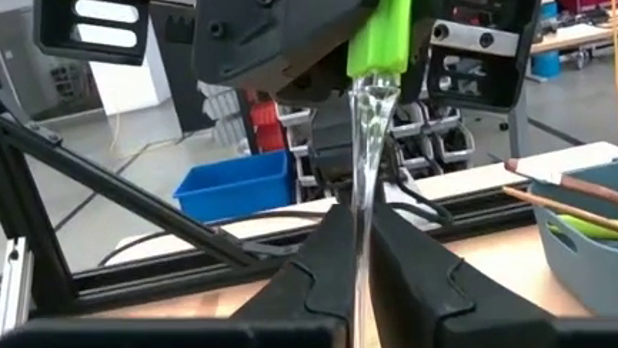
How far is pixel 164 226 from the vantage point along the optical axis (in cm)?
49.8

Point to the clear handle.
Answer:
(363,150)

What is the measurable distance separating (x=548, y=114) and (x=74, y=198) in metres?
3.55

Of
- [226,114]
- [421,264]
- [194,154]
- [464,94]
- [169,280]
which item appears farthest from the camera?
[194,154]

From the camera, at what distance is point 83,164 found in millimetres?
474

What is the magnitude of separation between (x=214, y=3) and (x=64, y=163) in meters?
0.40

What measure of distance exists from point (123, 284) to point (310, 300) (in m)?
0.53

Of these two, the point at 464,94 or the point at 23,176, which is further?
the point at 23,176

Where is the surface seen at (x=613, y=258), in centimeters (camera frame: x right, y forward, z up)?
(21.4, 32.7, -6.0)

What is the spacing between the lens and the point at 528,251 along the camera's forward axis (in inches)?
18.44

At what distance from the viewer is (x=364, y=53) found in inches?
4.03

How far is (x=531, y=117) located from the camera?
327.6 centimetres

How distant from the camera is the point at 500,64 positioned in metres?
0.19

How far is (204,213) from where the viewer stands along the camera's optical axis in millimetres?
2175

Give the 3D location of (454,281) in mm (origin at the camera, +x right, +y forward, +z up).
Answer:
(21, 68, -16)

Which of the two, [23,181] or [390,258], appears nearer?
[390,258]

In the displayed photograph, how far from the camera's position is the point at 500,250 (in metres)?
0.48

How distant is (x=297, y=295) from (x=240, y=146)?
2667 millimetres
